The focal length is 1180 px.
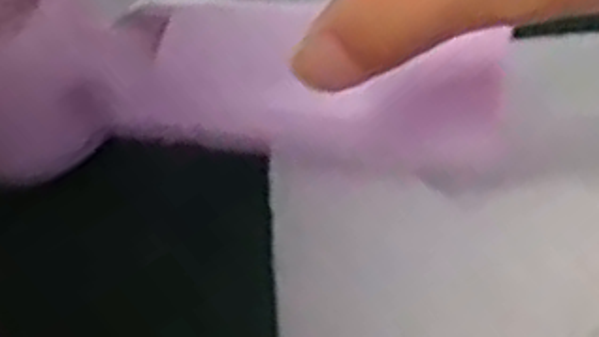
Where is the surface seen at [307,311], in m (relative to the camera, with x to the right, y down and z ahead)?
(0.002, 0.035, 0.290)

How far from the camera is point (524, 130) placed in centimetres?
30.3

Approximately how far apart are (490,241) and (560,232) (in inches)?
0.72

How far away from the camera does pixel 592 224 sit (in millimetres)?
295

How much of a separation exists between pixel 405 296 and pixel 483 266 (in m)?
0.021

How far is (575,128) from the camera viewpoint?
305 millimetres

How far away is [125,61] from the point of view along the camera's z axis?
310 mm

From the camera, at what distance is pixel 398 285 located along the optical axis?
0.289 meters

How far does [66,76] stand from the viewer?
1.013 ft

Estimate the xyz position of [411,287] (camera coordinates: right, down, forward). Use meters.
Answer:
(0.028, 0.029, 0.289)

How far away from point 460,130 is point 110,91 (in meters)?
0.091

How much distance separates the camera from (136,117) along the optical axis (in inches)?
12.08

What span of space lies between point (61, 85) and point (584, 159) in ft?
0.448

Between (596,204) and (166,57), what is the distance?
0.118m

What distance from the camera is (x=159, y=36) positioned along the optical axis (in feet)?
1.022

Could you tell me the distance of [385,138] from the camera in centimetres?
30.0

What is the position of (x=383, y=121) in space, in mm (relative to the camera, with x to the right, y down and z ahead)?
(21, -12, 301)
